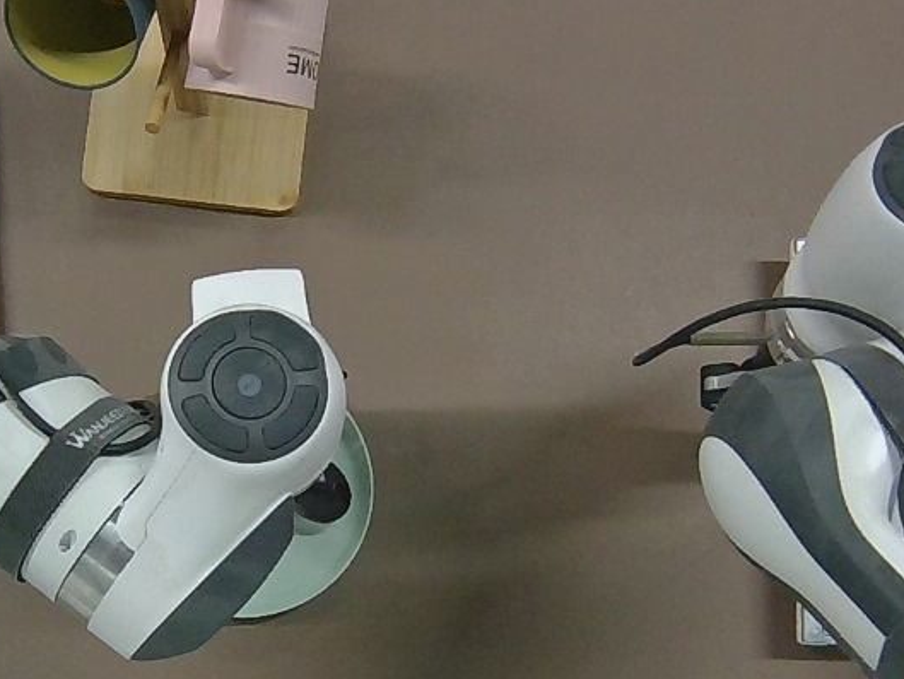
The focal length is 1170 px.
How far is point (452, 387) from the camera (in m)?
0.861
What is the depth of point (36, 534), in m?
0.533
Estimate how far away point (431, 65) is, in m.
0.881
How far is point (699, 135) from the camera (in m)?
0.878
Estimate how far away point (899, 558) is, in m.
0.469
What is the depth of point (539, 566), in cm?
84.5
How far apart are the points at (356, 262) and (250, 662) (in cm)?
30.4
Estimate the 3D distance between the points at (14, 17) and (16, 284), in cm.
21.2
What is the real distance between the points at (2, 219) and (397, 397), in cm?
32.2
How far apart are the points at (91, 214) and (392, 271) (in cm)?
22.9
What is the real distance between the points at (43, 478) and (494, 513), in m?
0.415
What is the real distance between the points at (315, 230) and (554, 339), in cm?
19.5
